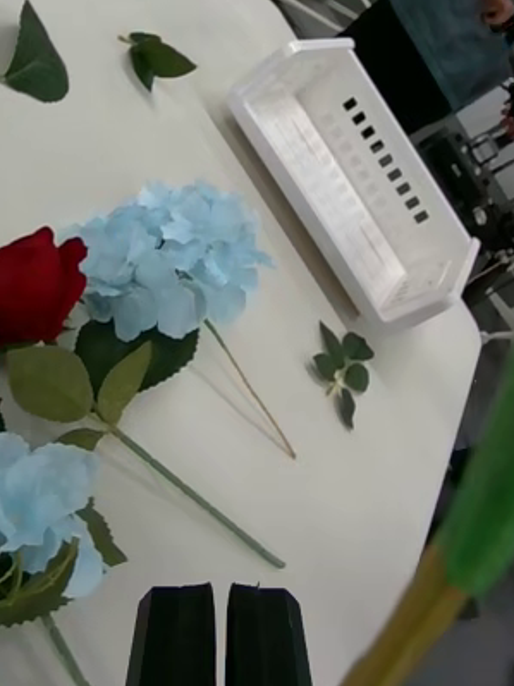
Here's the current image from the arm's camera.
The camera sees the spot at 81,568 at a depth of 313 mm.
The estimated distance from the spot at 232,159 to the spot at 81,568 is 573 mm.
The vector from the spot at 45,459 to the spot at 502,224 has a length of 1337 mm.
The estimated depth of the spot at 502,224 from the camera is 1448 mm.
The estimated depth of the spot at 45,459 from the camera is 303 mm.
